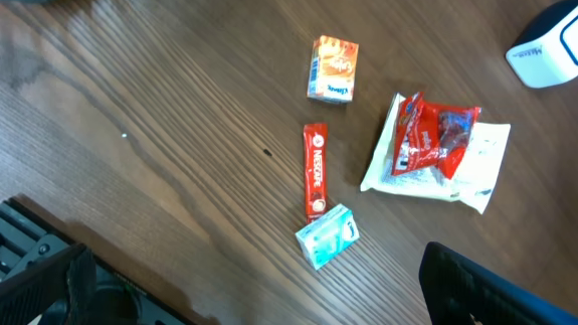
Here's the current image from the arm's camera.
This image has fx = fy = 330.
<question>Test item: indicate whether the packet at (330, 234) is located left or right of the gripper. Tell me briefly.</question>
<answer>For the packet at (330, 234), it's right.</answer>
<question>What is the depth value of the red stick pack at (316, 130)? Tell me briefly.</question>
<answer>16.3 in, roughly.</answer>
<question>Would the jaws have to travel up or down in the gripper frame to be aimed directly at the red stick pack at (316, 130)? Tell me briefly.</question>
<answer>The gripper should go down.</answer>
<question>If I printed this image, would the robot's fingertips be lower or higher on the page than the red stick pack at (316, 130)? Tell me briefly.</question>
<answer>In the image, the robot's fingertips appear lower than the red stick pack at (316, 130).</answer>
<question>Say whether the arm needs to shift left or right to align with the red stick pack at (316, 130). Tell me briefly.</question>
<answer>Right, judging by the image.</answer>
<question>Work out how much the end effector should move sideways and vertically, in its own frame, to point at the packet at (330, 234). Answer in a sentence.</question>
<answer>It's 3.5 in right and 8.0 in down in the gripper's frame.</answer>
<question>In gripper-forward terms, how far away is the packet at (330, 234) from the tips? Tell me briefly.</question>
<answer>9.4 in ahead.</answer>
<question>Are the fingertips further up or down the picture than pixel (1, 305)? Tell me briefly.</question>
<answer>In the picture, the fingertips appear further up.</answer>
